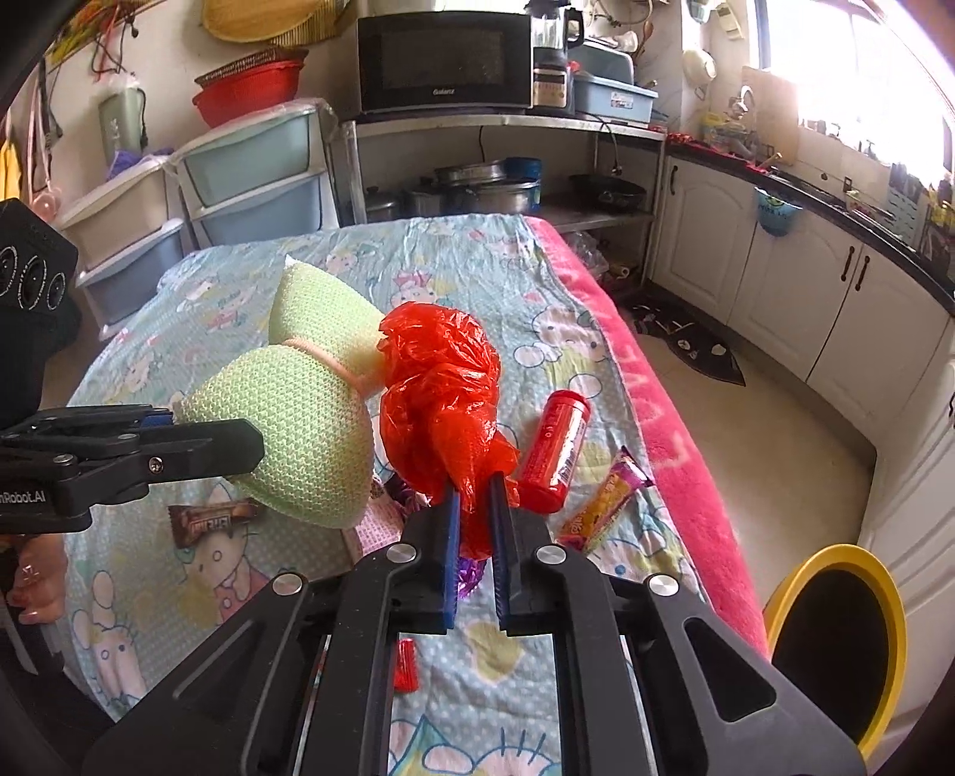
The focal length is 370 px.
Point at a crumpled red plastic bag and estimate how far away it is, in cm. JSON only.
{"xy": [441, 388], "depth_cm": 12.9}
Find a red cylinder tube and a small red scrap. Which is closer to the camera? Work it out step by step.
Red cylinder tube: at (551, 456), depth ≈ 22.4 cm
Small red scrap: at (406, 663), depth ≈ 15.0 cm
Comparison: 15.0 < 22.4
Closer: small red scrap
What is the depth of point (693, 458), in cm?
24.5
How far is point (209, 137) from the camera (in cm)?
46.7
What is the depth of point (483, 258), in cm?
49.8
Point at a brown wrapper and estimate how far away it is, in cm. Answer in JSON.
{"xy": [212, 519], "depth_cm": 19.7}
